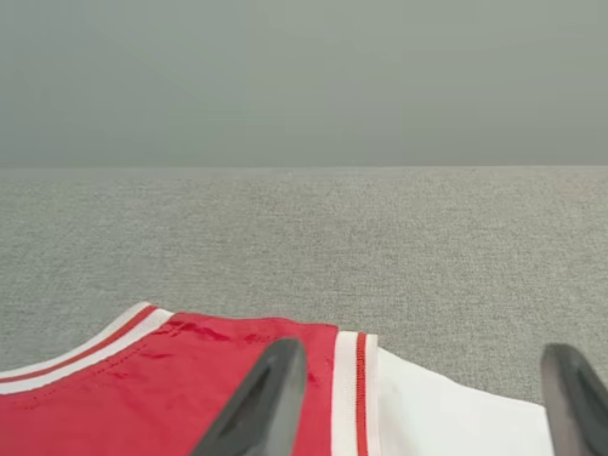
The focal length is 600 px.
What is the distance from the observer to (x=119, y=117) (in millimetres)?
582

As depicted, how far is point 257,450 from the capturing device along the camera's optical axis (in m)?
0.082

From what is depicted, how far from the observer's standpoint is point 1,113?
60.5 cm

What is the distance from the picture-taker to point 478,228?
0.987ft

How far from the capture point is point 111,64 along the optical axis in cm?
55.6

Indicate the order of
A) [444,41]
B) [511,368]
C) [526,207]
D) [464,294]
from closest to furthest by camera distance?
[511,368], [464,294], [526,207], [444,41]

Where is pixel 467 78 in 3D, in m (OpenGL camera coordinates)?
(0.136, 0.124, -0.497)

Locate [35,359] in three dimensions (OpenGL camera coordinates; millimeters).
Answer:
(-100, -50, -236)

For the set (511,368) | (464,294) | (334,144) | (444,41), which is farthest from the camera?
(334,144)

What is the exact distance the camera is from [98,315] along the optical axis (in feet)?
0.839

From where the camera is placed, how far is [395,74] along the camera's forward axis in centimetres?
50.8

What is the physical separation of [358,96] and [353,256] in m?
0.274

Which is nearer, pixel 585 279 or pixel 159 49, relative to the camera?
pixel 585 279

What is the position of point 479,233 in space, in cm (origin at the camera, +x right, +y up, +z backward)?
(8.9, -0.3, -29.6)

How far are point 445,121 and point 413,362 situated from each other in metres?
0.342

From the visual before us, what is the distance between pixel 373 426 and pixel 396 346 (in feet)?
0.136

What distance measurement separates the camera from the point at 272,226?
31.0 cm

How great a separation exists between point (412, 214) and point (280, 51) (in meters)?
0.254

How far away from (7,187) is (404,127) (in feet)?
1.013

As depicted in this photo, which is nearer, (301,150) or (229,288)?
(229,288)

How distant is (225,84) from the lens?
21.44 inches

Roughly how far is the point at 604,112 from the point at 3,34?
0.511 metres

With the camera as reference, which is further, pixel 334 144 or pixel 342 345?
pixel 334 144
